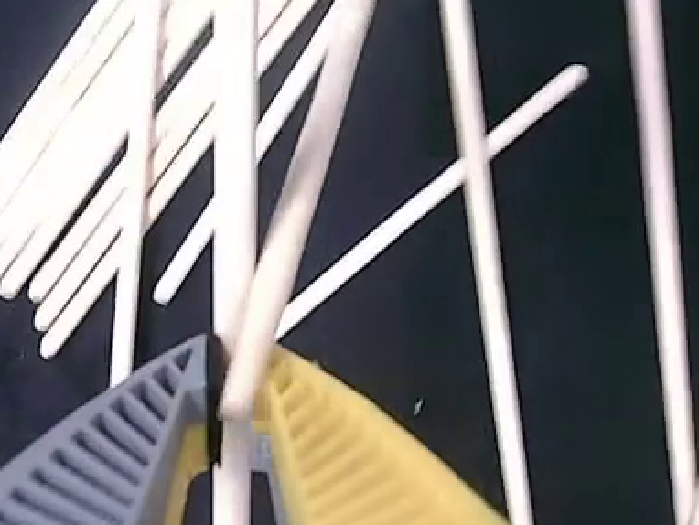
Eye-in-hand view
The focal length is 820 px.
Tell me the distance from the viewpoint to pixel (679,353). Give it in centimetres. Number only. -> 24.7
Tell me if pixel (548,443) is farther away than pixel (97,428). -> yes
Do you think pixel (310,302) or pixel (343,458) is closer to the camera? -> pixel (343,458)
